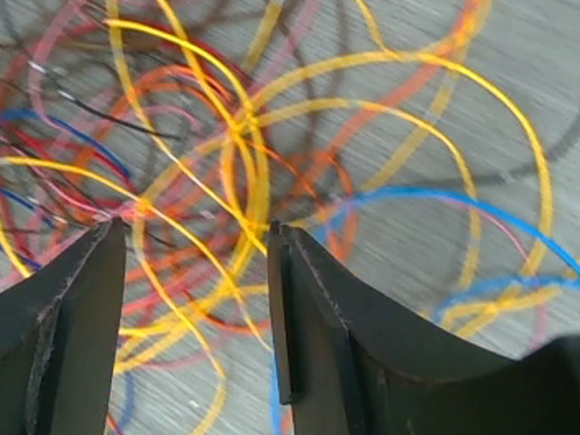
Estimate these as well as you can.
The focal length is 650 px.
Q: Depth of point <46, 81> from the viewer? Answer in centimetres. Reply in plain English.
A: Roughly 26.5 cm.
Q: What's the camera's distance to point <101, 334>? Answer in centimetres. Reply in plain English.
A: Roughly 11.4 cm.
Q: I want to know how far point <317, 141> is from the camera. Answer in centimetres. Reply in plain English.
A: Its depth is about 25.0 cm.
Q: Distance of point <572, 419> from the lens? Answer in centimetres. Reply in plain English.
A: The depth is 3.9 cm.
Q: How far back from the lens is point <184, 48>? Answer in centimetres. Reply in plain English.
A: Approximately 24.6 cm.
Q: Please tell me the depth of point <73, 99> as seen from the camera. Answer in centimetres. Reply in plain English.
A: It's 26.4 cm away.
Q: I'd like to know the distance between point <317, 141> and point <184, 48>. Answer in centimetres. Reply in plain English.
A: 6.4 cm or so.
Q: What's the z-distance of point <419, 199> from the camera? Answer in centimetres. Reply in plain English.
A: Close to 24.7 cm.
